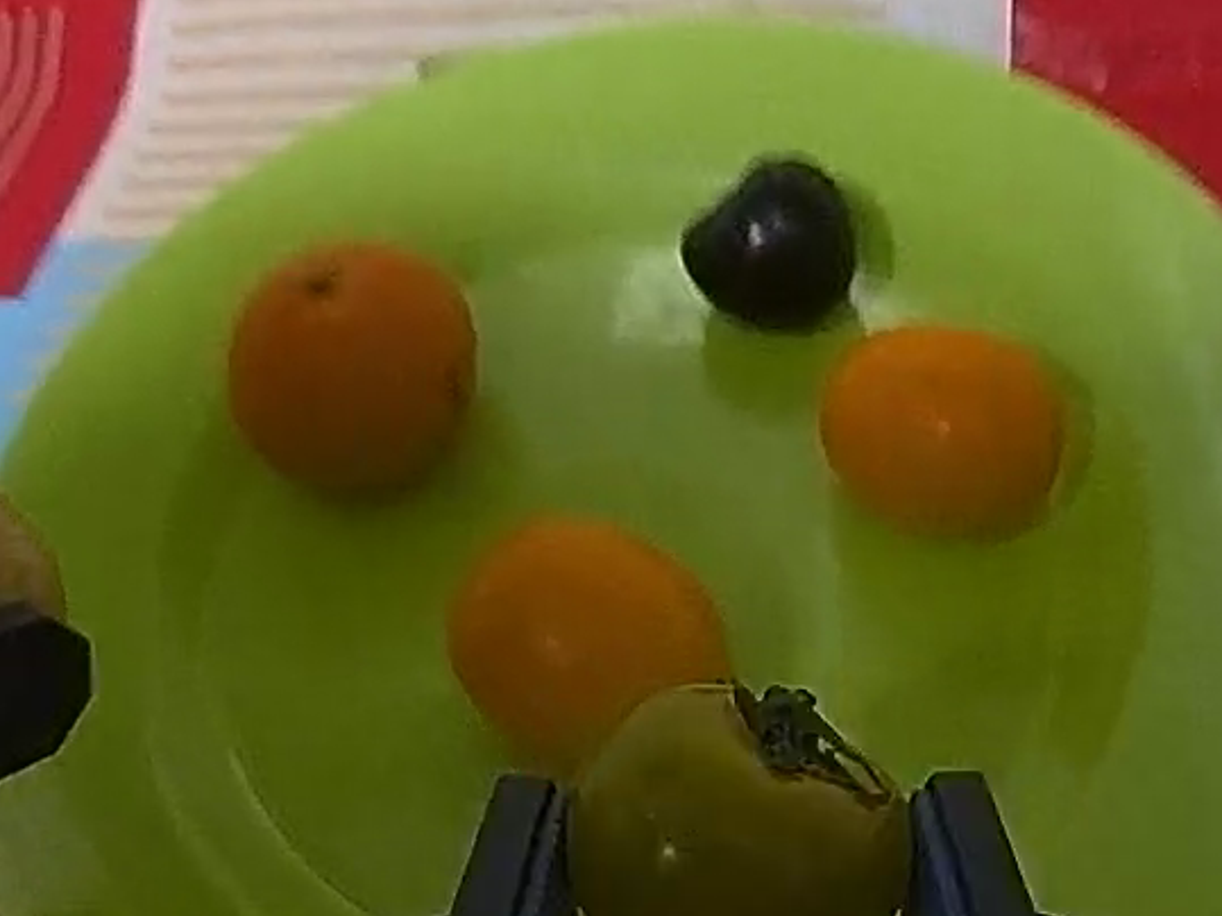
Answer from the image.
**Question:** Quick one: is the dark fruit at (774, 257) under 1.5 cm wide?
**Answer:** Nope.

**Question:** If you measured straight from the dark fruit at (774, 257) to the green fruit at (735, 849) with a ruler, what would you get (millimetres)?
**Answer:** 130 mm.

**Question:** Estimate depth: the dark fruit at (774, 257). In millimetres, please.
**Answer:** 220 mm.

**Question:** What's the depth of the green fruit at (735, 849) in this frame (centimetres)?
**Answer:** 10.5 cm.

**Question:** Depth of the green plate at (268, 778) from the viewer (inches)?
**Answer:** 7.7 in.

